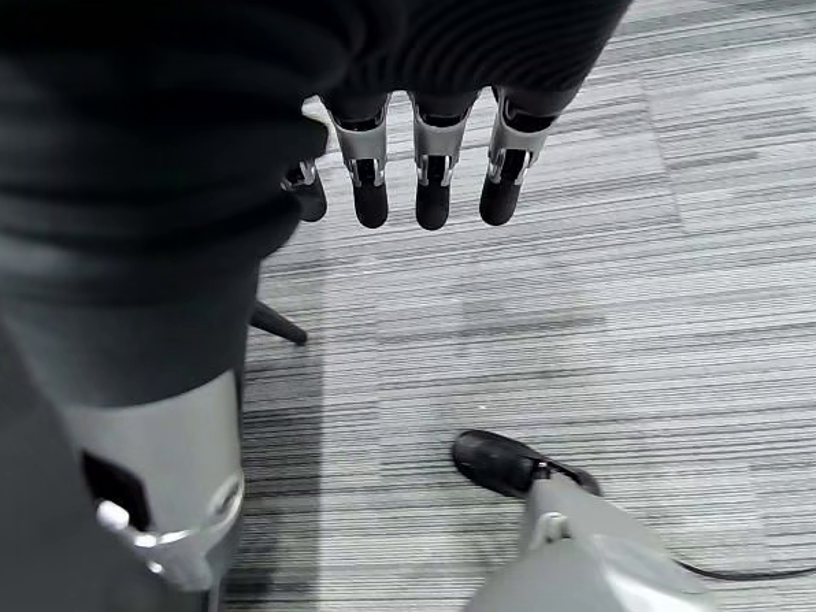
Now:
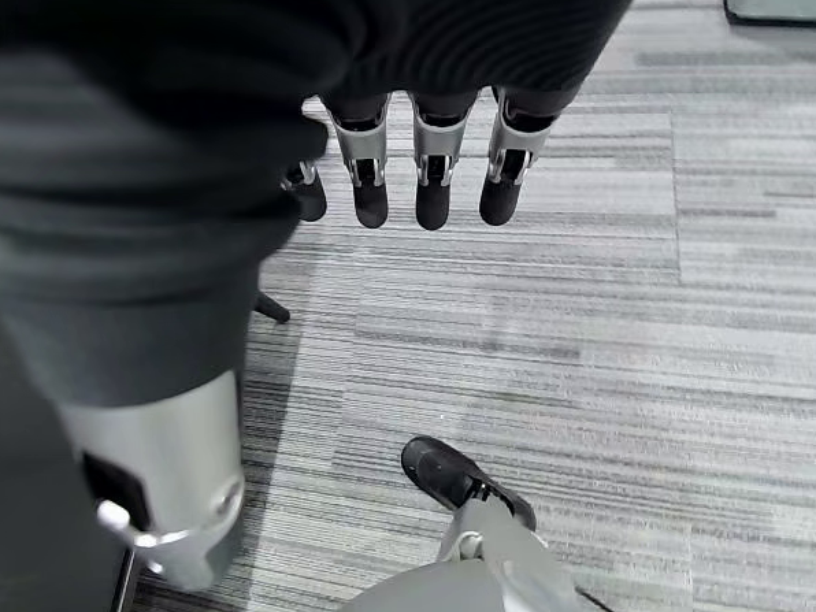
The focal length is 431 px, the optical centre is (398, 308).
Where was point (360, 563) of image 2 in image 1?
[430, 572]
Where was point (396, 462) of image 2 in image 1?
[446, 461]
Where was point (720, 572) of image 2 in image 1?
[786, 504]
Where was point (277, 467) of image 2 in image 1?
[324, 492]
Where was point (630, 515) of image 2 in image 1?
[688, 466]
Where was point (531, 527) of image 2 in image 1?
[602, 497]
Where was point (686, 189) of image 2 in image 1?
[670, 145]
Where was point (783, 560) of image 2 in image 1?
out of view
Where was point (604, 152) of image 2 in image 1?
[585, 124]
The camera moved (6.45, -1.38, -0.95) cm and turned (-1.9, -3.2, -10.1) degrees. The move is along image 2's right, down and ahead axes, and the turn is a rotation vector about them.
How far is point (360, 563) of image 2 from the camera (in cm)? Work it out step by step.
Match in image 1: (430, 572)
Lens distortion: small
Without the rotation = (430, 572) rotated by (1.9, 3.2, 10.1) degrees = (408, 557)
Disparity in x = 408 − 360 = 48 px
Pixels from centre = 408 − 398 = 10 px
Depth = (focal length × move right − pixels from centre × move ahead) ÷ disparity = (431 × 6.45 − 10 × (-0.95)) ÷ 48 = (2779.95 − (-9.5)) ÷ 48 = 2789.45 ÷ 48 = 58.1 cm
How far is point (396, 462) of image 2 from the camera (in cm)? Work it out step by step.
Match in image 1: (446, 461)
Lens distortion: small
Without the rotation = (446, 461) rotated by (1.9, 3.2, 10.1) degrees = (443, 454)
Disparity in x = 443 − 396 = 47 px
Pixels from centre = 443 − 398 = 45 px
Depth = (focal length × move right − pixels from centre × move ahead) ÷ disparity = (431 × 6.45 − 45 × (-0.95)) ÷ 47 = (2779.95 − (-42.75)) ÷ 47 = 2822.7 ÷ 47 = 60.1 cm
